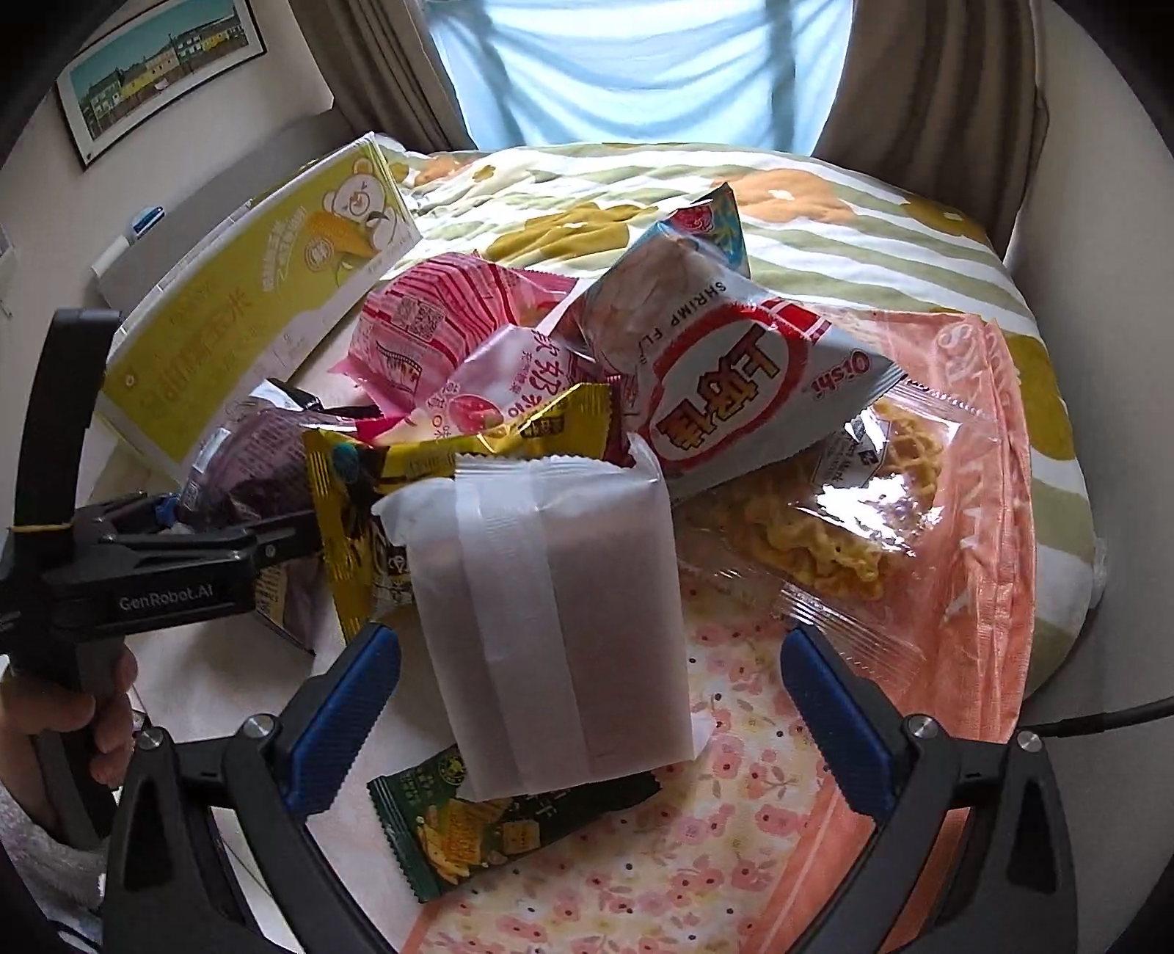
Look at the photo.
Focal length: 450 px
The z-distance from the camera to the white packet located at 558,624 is 9.7 centimeters.
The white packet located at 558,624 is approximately 6.1 centimeters in width.
